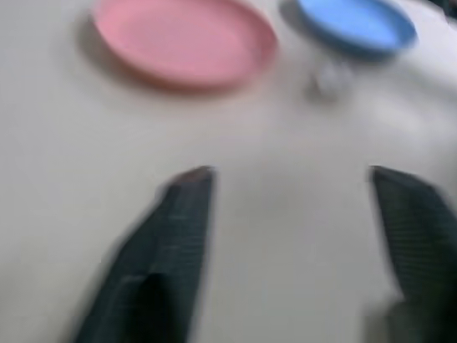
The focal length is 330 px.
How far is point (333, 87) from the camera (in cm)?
35.8
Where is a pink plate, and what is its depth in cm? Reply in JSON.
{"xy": [188, 28], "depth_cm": 38.1}
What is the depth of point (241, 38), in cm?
39.4
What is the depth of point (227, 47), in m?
0.377
